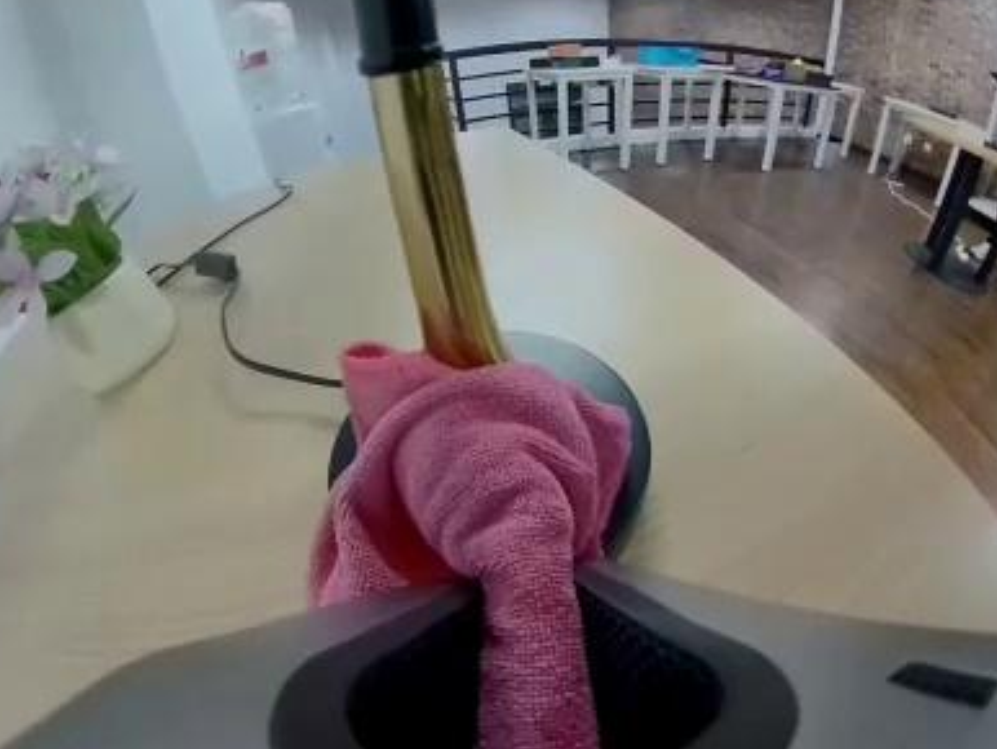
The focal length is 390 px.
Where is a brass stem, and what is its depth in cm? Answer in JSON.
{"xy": [414, 120], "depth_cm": 7.1}
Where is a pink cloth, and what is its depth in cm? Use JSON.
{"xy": [489, 473], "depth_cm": 10.0}
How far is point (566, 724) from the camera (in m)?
0.076
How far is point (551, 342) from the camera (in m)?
0.190
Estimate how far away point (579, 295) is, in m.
0.260
